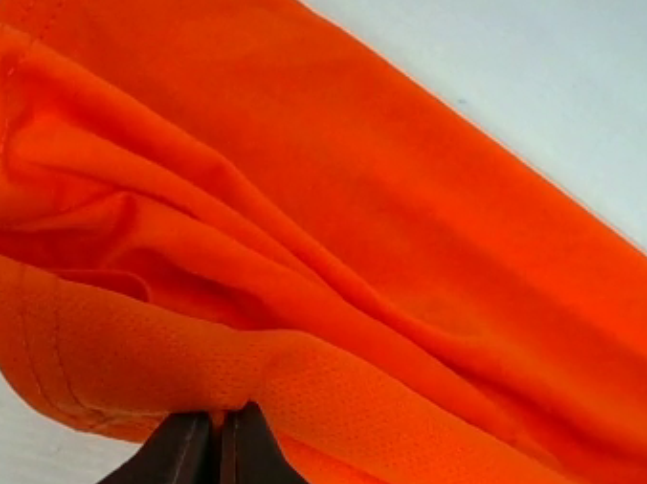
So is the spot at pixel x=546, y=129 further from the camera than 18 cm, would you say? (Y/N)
Y
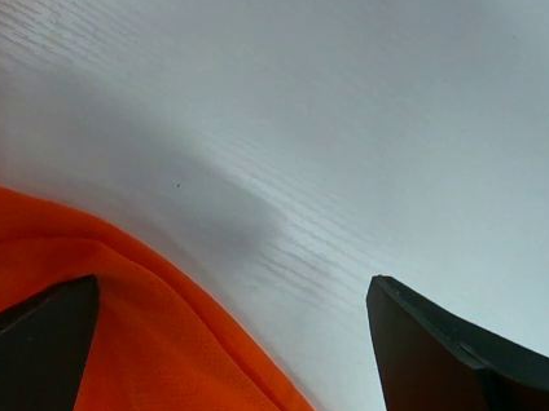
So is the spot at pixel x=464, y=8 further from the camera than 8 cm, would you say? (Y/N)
Y
